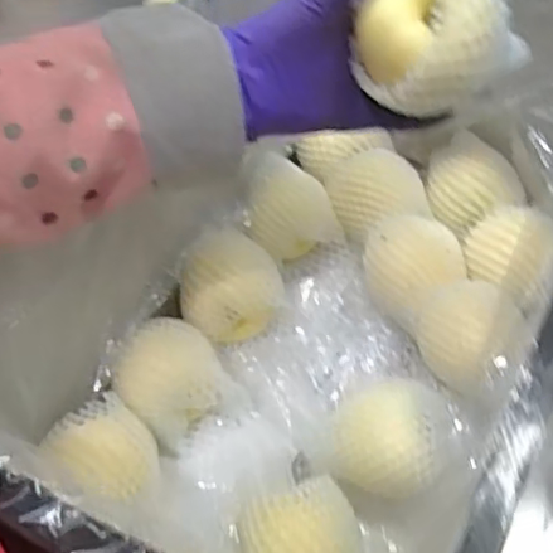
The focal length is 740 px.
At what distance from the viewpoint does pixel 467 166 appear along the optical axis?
642mm

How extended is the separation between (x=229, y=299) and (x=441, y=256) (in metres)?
0.177

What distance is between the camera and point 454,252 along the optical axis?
60.2 centimetres

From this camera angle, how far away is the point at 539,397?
1.116 feet

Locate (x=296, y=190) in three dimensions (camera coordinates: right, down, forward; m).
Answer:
(0.021, -0.076, 0.657)

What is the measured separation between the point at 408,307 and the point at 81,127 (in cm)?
31.9

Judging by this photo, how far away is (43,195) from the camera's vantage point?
388 mm

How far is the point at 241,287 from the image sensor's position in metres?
0.591

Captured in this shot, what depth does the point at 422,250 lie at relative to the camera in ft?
1.987

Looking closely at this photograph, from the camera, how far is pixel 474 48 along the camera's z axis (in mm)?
385

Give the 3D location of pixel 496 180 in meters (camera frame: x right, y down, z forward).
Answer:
(0.194, -0.083, 0.626)

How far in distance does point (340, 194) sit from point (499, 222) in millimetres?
146

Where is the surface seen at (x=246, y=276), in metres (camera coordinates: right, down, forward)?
(-0.022, 0.001, 0.596)

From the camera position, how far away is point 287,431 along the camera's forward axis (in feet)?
1.948

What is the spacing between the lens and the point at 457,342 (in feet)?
1.831

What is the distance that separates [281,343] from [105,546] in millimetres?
332
